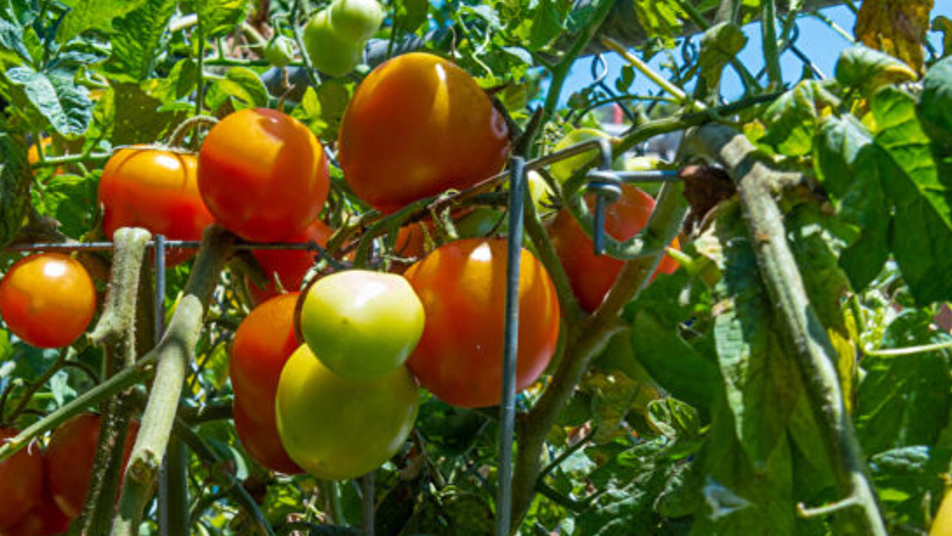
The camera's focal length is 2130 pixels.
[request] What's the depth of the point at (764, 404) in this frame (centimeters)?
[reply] 61.7
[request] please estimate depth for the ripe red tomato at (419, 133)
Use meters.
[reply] 0.846
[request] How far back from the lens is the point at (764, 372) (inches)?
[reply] 24.3
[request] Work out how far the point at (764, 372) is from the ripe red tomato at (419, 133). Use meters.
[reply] 0.276
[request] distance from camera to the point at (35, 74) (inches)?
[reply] 38.9
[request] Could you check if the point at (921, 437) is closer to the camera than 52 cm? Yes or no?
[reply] no
